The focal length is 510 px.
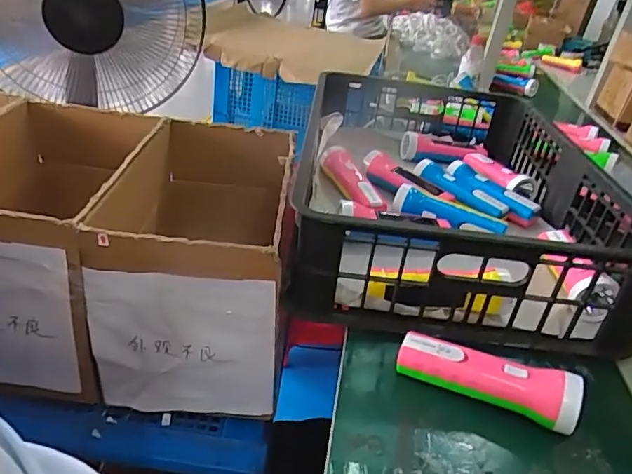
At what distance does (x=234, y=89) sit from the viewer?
4.885ft

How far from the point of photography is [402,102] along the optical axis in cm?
101.6

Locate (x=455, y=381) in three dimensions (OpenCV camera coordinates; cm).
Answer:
(13.0, 13.5, 47.3)

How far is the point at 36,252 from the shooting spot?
52.6cm

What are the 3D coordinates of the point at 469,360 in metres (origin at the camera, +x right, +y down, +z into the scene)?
(0.145, 0.117, 0.478)

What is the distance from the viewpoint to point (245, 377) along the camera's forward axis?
1.989ft

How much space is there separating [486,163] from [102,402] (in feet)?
2.324

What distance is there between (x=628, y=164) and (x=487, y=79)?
18.25 inches

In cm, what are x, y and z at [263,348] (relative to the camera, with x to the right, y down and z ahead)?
(-6.0, 12.7, 58.1)

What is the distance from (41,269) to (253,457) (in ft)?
1.073

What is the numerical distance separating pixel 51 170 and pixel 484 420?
0.774m

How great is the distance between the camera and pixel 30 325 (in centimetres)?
57.3

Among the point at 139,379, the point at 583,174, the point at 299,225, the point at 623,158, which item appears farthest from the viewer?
the point at 623,158

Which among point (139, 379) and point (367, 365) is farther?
point (139, 379)

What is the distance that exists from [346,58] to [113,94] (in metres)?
0.738

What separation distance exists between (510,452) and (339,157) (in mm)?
516

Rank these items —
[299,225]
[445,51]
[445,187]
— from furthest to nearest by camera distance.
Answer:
[445,51], [445,187], [299,225]

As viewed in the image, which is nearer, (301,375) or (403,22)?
(301,375)

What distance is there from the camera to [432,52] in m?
1.884

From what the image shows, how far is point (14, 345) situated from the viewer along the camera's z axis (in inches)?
23.16

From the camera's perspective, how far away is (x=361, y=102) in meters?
1.020

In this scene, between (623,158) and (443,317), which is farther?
(623,158)

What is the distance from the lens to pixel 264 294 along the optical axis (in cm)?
54.7
